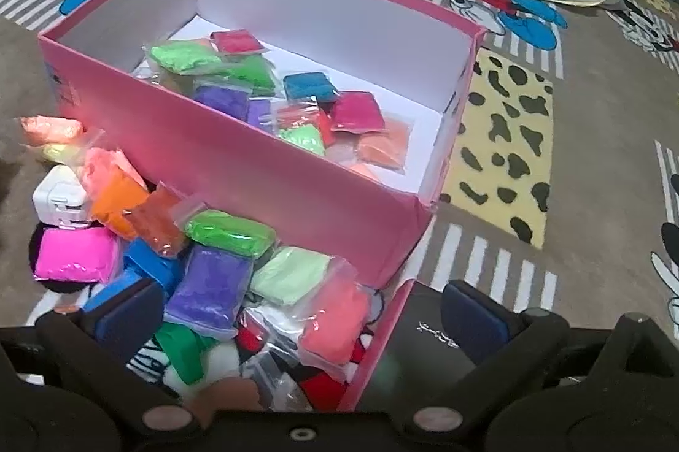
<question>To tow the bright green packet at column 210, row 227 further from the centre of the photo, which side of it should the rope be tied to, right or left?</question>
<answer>left</answer>
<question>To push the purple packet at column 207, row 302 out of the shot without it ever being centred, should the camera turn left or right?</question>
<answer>right</answer>
